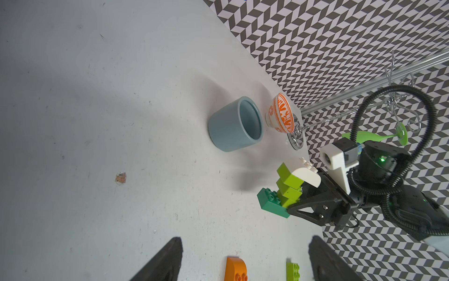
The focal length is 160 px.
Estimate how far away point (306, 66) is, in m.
0.61
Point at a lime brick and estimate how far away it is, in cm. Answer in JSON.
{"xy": [293, 182], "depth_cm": 26.4}
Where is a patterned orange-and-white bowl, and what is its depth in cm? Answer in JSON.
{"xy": [278, 116], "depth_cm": 43.3}
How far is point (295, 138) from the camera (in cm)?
63.8
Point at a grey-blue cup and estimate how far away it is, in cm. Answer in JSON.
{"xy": [236, 123], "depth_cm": 24.4}
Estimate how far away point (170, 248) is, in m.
0.08
